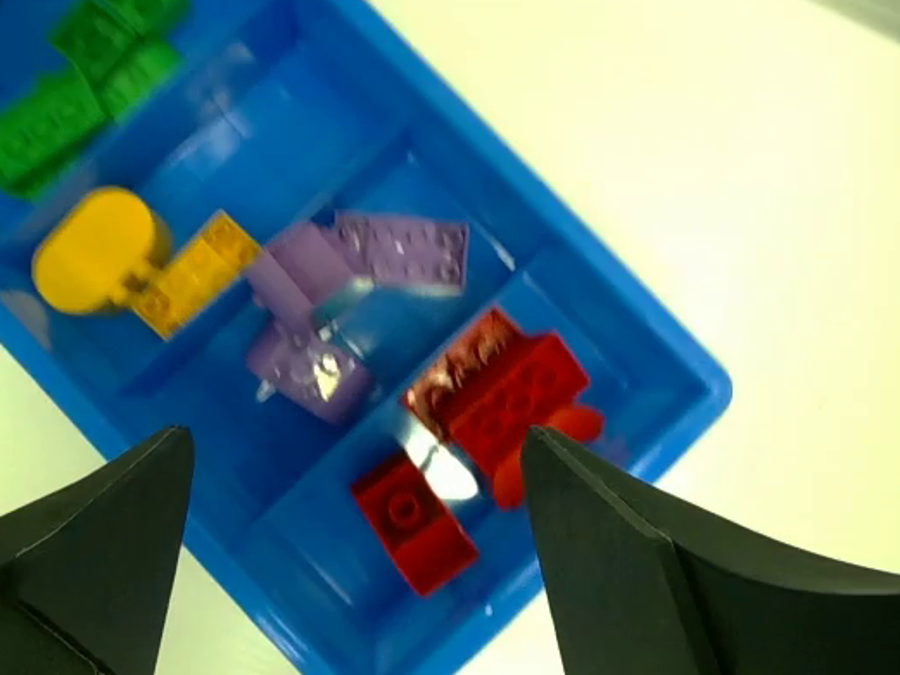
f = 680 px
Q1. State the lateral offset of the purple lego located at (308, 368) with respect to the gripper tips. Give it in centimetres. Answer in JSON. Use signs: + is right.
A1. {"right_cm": -2.4}

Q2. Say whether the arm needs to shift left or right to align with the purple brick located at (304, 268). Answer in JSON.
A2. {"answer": "left"}

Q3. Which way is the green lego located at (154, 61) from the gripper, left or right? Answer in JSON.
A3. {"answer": "left"}

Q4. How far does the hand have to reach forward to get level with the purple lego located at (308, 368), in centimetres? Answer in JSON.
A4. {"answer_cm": 11.9}

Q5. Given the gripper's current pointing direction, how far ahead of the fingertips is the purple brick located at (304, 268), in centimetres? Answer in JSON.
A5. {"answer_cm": 12.5}

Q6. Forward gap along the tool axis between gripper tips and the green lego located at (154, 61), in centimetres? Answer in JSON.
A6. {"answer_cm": 23.8}

